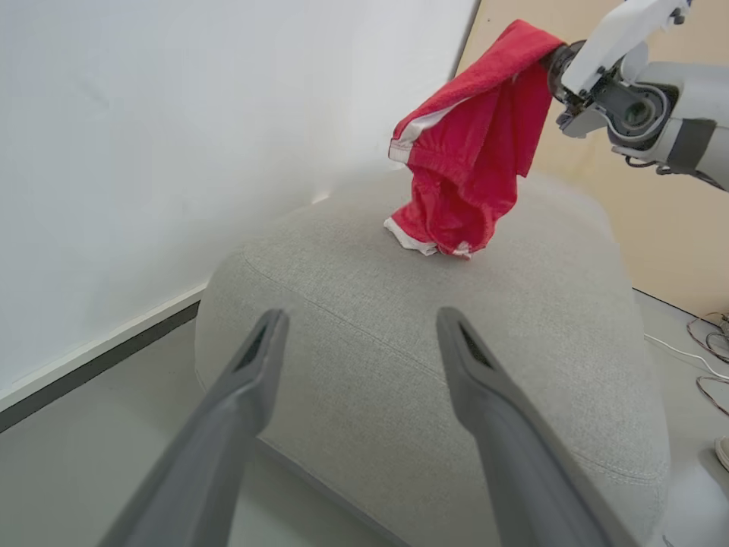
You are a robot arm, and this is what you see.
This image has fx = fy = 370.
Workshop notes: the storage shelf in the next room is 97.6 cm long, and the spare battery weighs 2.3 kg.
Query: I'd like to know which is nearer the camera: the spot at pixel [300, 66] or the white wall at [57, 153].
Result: white wall at [57, 153]
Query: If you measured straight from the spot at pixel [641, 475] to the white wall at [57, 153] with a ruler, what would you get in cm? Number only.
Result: 70
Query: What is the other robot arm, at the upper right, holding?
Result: A red cloth with white trim
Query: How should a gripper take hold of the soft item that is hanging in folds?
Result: Pinch a loose edge or corner gently and lift slowly so the fabric doesn't snag or slip.
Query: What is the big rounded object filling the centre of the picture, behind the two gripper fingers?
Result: It is a grey fabric-covered seat, like a pouf or ottoman.
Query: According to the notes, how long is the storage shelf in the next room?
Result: 97.6 cm
